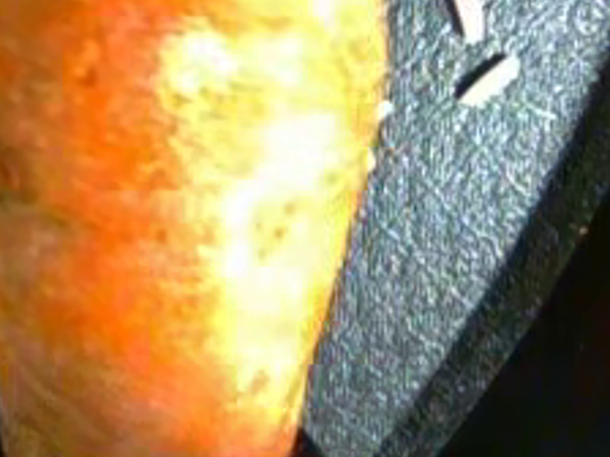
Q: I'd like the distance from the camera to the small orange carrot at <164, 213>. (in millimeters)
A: 61
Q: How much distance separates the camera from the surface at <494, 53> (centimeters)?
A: 9.4
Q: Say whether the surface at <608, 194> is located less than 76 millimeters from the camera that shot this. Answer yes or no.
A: no
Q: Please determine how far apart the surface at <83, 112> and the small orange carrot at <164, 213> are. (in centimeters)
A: 0.9
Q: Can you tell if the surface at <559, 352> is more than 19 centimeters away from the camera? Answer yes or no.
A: no
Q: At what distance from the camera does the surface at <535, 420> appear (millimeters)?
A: 110
